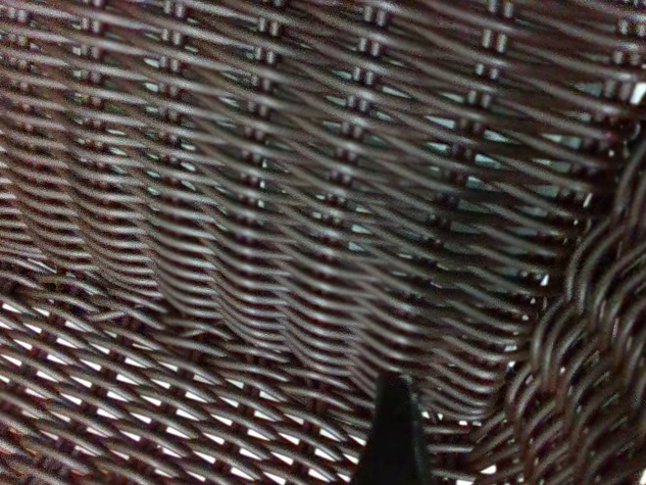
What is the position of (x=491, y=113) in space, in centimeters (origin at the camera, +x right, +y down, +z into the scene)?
(4.1, -3.1, 15.3)

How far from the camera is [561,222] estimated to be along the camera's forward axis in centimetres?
16.0

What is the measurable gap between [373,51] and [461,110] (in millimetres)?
26

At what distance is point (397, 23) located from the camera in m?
0.151

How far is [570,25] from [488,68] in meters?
0.019

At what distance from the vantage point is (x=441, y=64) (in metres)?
0.151

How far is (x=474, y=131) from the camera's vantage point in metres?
0.156

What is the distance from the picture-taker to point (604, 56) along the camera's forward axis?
0.140 meters

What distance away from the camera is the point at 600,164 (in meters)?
0.151

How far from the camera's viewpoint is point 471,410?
7.60 inches

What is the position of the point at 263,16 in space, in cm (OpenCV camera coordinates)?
(-1.5, -5.7, 15.9)

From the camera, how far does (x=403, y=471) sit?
0.090m

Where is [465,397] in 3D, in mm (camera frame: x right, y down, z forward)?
(44, 48, 192)

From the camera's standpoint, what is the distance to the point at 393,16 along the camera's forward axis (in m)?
0.150
